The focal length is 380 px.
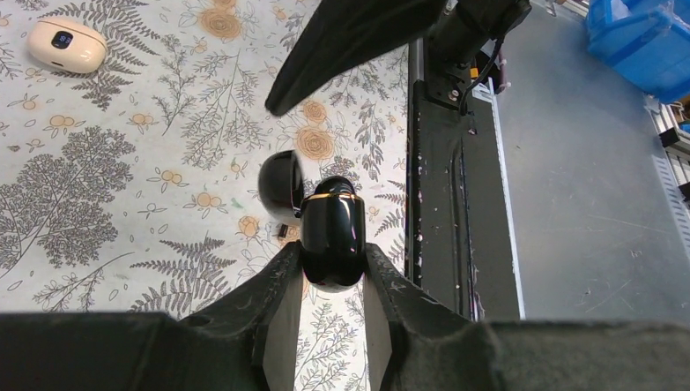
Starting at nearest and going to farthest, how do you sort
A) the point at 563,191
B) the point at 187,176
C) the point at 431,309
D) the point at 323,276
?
the point at 431,309, the point at 323,276, the point at 187,176, the point at 563,191

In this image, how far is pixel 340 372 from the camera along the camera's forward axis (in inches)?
12.01

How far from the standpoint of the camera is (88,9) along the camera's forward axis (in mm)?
360

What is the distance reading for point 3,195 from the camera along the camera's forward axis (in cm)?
26.7

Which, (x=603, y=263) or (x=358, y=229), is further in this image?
(x=603, y=263)

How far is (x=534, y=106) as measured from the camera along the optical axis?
57.9cm

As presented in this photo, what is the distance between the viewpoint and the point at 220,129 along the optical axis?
0.359 m

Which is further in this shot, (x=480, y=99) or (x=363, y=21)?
(x=480, y=99)

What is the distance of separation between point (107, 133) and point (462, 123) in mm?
399

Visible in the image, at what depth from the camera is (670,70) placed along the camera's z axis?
0.700m

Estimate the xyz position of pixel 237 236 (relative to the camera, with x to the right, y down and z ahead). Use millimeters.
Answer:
(-92, 35, 321)

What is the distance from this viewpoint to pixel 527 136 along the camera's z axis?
53.9 centimetres

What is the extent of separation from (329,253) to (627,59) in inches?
32.62

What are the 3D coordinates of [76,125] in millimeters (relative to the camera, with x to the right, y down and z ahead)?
(-223, -58, 308)

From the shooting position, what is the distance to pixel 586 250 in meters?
0.483

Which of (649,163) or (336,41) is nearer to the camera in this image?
(336,41)

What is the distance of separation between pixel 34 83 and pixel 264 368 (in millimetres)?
369

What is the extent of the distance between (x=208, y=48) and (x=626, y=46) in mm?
721

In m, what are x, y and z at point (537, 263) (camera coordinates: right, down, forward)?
(0.223, 0.079, 0.440)

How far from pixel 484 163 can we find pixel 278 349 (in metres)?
0.446

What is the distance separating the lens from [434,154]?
0.453 meters

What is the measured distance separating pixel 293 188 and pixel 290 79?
0.040m

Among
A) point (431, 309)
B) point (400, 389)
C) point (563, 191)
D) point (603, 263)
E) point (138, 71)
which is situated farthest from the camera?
point (563, 191)
